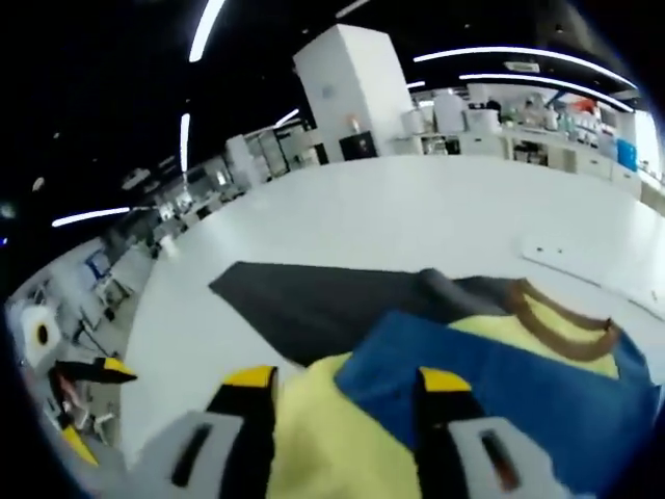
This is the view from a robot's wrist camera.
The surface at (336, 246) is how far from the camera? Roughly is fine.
33 centimetres
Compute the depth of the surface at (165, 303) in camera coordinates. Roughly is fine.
38 centimetres
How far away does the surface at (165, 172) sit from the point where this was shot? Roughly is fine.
356 centimetres
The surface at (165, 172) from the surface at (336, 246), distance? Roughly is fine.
578 centimetres
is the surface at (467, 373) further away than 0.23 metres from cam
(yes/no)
No
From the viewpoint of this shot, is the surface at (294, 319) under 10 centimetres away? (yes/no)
No
